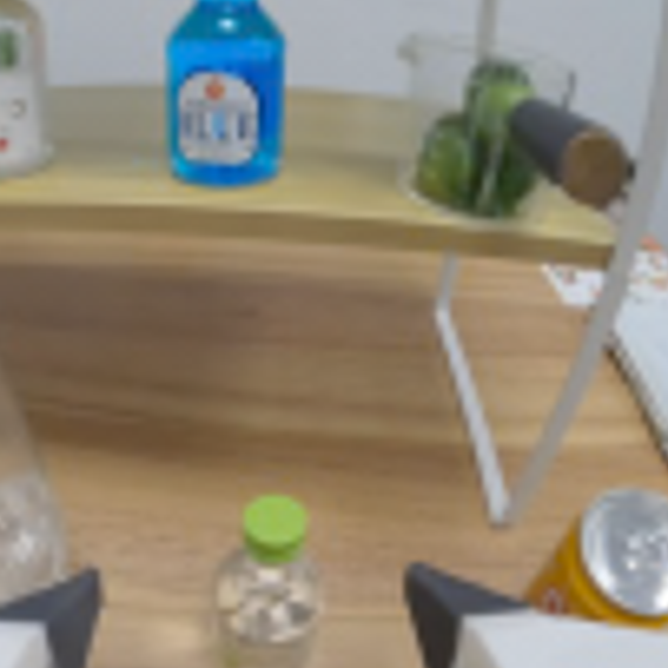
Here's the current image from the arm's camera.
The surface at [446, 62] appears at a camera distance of 16.2 cm.
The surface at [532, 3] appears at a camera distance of 169.1 cm.
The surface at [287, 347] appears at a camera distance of 38.6 cm.
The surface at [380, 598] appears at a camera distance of 24.0 cm.
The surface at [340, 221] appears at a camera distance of 17.9 cm.
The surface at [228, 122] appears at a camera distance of 17.1 cm.
